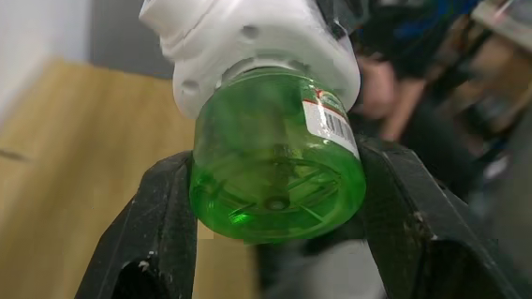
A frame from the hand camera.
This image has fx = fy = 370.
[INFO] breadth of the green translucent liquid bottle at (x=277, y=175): 38 millimetres
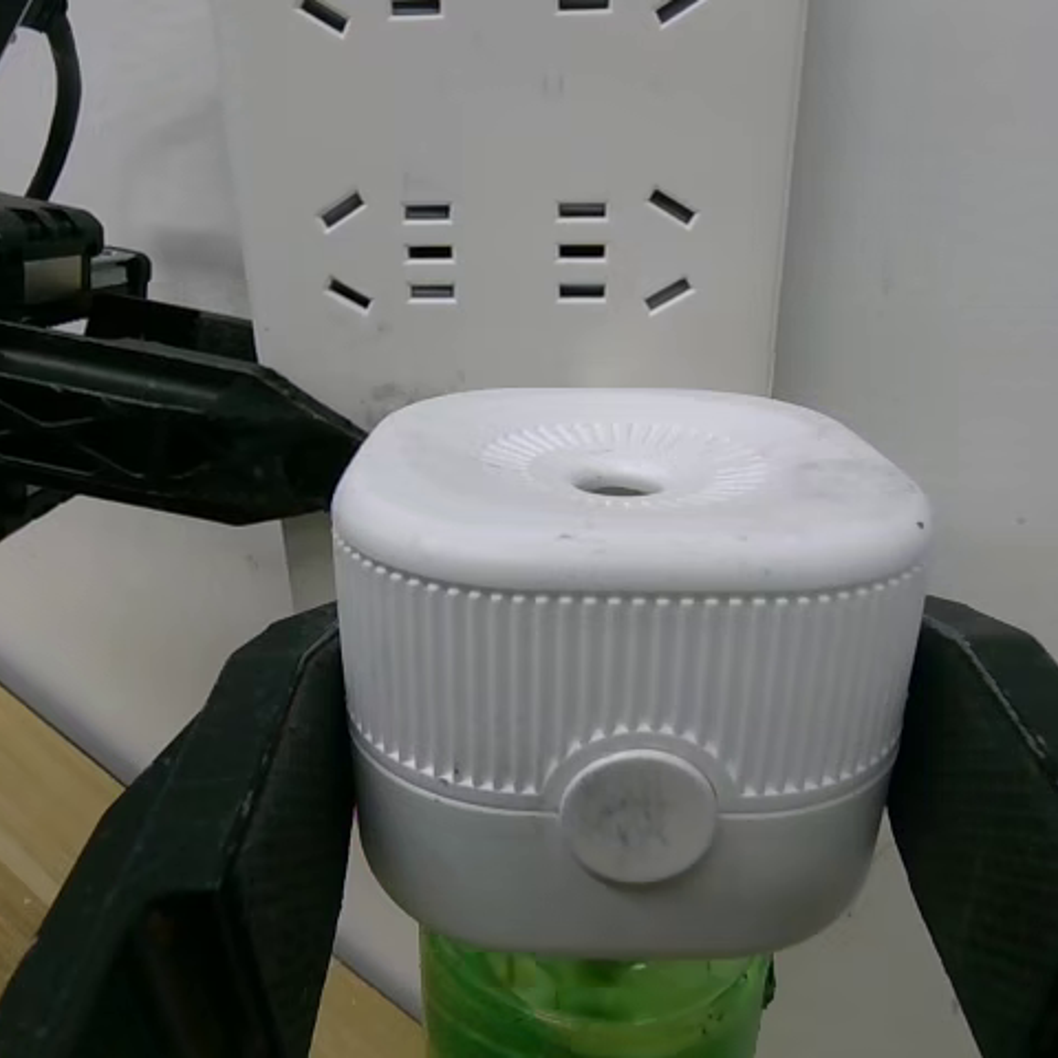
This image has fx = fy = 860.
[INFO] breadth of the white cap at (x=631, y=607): 50 millimetres
